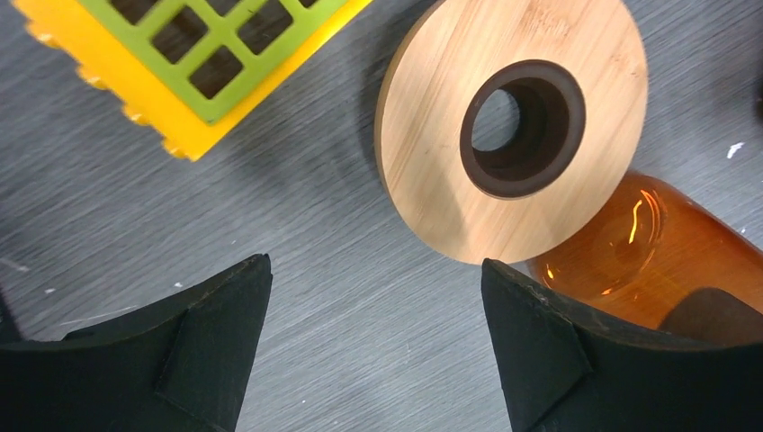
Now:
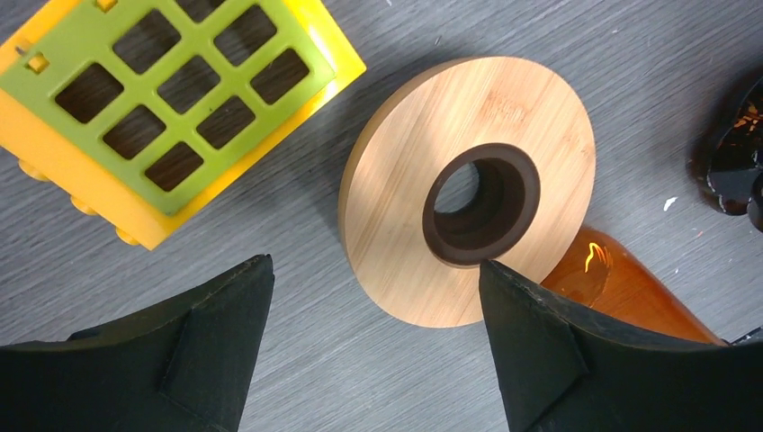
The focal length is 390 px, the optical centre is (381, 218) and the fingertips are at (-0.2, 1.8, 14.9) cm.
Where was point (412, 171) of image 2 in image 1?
[449, 87]
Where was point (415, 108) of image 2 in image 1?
[452, 16]
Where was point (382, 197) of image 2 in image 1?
[418, 115]
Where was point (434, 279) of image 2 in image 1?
[473, 210]
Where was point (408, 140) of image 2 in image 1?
[445, 52]
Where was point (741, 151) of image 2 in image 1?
out of view
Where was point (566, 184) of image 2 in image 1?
[615, 111]
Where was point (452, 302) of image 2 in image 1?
[491, 237]
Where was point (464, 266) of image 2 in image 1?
[504, 198]
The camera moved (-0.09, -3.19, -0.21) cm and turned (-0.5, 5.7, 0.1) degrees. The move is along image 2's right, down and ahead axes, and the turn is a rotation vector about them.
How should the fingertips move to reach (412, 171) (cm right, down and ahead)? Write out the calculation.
Same point in image 1: (449, 87)
Lens distortion: small
With the camera's turn undone = (449, 87) rotated by (0.5, -5.7, -0.1) degrees = (409, 85)
Parallax in y = 85 − 171 = -86 px
Pixels from centre = 85 − 218 = -133 px
Depth = (focal length × move down − pixels from centre × move ahead) ÷ parallax = (390 × (-3.19) − (-133) × (-0.21)) ÷ (-86) = (-1244.1 − 27.93) ÷ (-86) = -1272.03 ÷ (-86) = 14.8 cm
Right of the camera = (x − centre x) × depth ÷ focal length = (412 − 381) × 14.8 ÷ 390 = 1.2 cm
Down from the camera = (y − centre y) × depth ÷ focal length = (171 − 218) × 14.8 ÷ 390 = -1.8 cm
From the fingertips = (right, down, depth) − fingertips = (1.2, -1.8, 14.8) − (-0.2, 1.8, 14.9) = (1.4, -3.6, -0.1) cm
Is that point where the fingertips would close? no
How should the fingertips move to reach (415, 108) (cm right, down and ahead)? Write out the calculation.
Same point in image 1: (452, 16)
Lens distortion: small
With the camera's turn undone = (452, 16) rotated by (0.5, -5.7, -0.1) degrees = (412, 14)
Parallax in y = 14 − 108 = -94 px
Pixels from centre = 14 − 218 = -204 px
Depth = (focal length × move down − pixels from centre × move ahead) ÷ parallax = (390 × (-3.19) − (-204) × (-0.21)) ÷ (-94) = (-1244.1 − 42.84) ÷ (-94) = -1286.94 ÷ (-94) = 13.7 cm
Right of the camera = (x − centre x) × depth ÷ focal length = (415 − 381) × 13.7 ÷ 390 = 1.2 cm
Down from the camera = (y − centre y) × depth ÷ focal length = (108 − 218) × 13.7 ÷ 390 = -3.9 cm
From the fingertips = (right, down, depth) − fingertips = (1.2, -3.9, 13.7) − (-0.2, 1.8, 14.9) = (1.4, -5.7, -1.2) cm
Is that point where the fingertips would close? no
